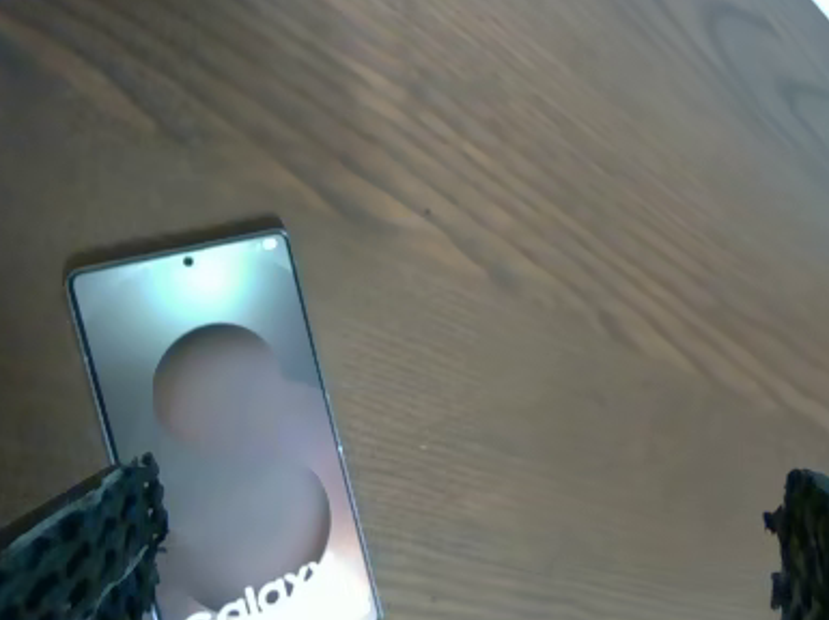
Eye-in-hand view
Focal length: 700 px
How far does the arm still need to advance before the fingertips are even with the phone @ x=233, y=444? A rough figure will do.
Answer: 5in
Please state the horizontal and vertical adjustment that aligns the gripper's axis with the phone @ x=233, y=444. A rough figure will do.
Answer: left 4in / down 4in
